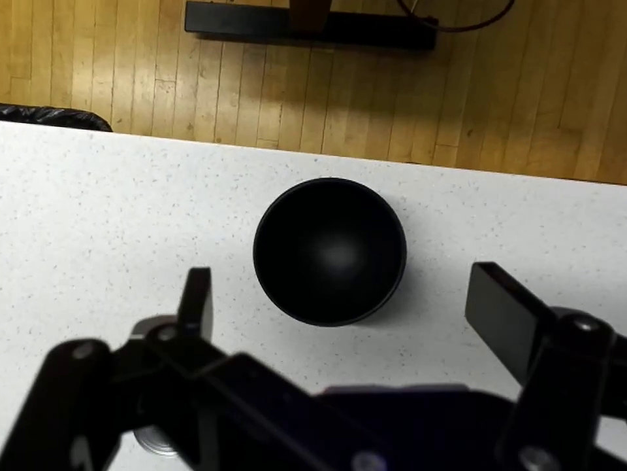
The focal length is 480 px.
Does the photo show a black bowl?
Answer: yes
